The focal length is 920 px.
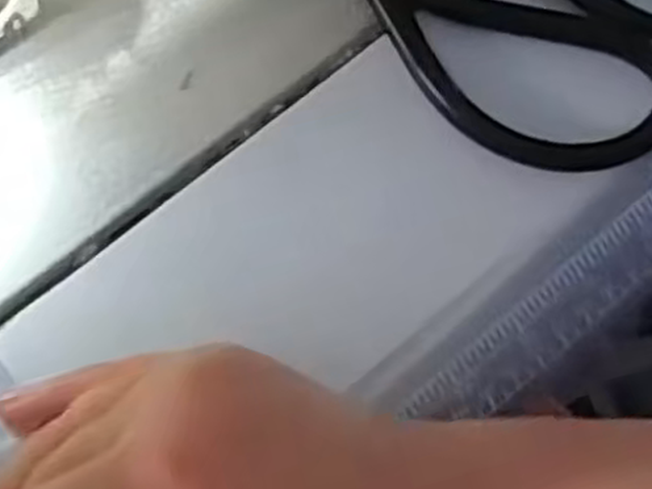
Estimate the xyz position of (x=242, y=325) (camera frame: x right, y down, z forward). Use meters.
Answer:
(-0.025, 0.023, 0.280)

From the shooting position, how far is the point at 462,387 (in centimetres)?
28.3

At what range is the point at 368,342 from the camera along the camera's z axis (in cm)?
27.6

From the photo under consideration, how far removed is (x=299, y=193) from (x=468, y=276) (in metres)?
0.06

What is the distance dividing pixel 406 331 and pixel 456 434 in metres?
0.04

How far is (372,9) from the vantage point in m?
0.29

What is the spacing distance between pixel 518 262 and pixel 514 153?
3.3 cm

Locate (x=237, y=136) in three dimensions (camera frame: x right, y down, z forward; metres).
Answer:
(-0.028, -0.035, 0.288)

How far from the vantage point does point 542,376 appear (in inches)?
11.54

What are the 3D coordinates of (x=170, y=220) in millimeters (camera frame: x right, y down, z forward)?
(-48, -8, 283)

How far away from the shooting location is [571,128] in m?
0.28

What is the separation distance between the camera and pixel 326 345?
0.28 m

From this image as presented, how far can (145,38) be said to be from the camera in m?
0.29

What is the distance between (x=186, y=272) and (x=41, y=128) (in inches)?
2.51

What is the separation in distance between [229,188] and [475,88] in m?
0.08

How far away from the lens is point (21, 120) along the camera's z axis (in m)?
0.28

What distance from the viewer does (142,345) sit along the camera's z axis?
0.903 feet

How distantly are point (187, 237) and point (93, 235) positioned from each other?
0.03m
